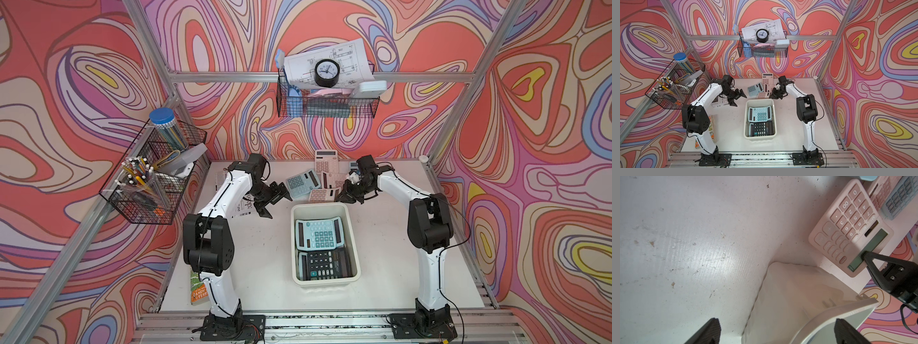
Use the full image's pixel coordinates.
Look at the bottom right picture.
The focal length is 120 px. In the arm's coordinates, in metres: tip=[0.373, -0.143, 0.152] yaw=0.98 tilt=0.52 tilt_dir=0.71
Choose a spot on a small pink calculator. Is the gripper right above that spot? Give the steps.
Small pink calculator: pixel (849, 229)
Spot straight below the gripper: (744, 248)
Gap right in the image ≈ 0.189 m
Gap up in the image ≈ 0.013 m
Image right, in the arm's axes = (cos(yaw), sin(yaw)) = (cos(0.98), sin(0.98)) = (0.557, 0.830)
Image up, in the arm's axes = (-sin(yaw), cos(yaw)) = (-0.830, 0.557)
Move = gap right × image right + gap up × image up = 0.189 × (0.557, 0.830) + 0.013 × (-0.830, 0.557) = (0.094, 0.164) m
New position = tip + move = (0.373, -0.143) + (0.094, 0.164) = (0.467, 0.021) m
Length of the move = √(0.094² + 0.164²) = 0.189 m
Lined up (within 0.02 m)? 0.189 ≥ 0.02, so no
